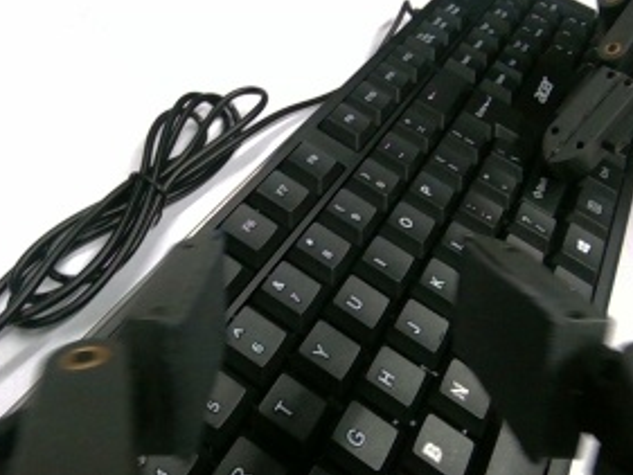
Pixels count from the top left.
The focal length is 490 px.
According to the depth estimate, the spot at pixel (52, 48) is 212 mm from the camera.
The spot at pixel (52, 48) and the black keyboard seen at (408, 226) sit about 175 mm from each other.
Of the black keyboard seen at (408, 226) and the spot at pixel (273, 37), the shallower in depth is the black keyboard seen at (408, 226).
